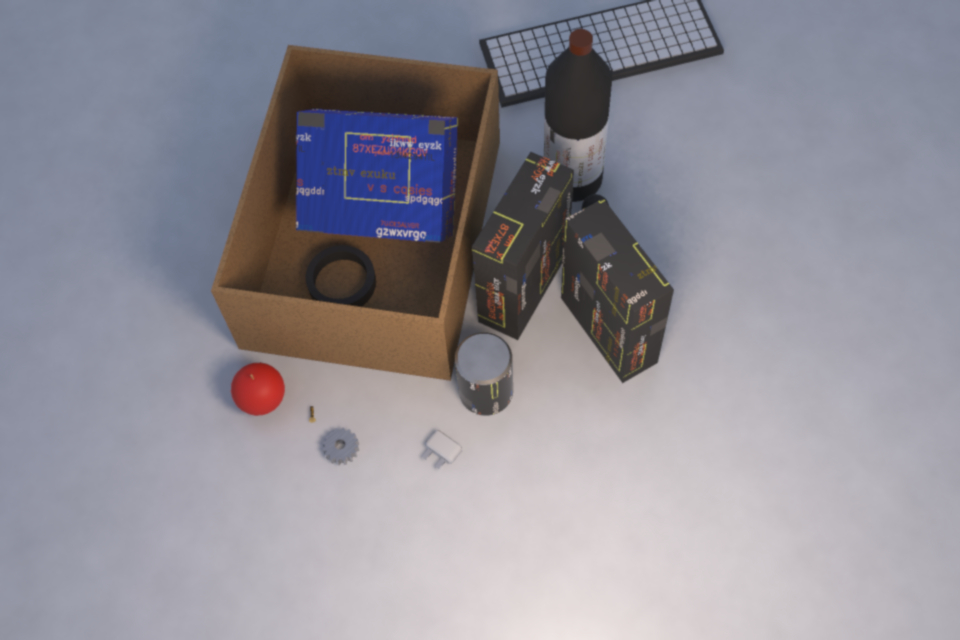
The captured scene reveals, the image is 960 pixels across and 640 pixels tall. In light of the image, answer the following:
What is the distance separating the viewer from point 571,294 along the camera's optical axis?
1674 millimetres

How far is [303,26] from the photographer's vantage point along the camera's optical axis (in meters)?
1.97

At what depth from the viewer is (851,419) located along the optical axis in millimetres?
1631

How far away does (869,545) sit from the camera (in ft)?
5.09

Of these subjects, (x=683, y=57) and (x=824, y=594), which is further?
(x=683, y=57)

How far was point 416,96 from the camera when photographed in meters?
1.78

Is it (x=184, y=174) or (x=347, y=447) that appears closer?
(x=347, y=447)

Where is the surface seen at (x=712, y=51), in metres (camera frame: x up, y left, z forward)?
(0.415, -0.359, 1.902)

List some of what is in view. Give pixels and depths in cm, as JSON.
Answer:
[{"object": "box", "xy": [614, 290], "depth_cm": 150.6}, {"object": "can", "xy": [484, 373], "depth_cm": 155.9}]

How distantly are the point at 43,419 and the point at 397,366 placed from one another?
1.595ft

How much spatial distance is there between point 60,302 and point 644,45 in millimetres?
954

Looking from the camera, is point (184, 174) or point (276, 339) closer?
point (276, 339)

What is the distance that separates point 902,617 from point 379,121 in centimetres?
90.7

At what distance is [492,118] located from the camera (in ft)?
5.65

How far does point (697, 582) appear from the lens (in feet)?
5.05

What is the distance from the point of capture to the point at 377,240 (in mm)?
1779

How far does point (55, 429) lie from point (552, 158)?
0.78m

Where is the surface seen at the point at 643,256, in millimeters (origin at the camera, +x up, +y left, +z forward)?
(78, -201, 1513)
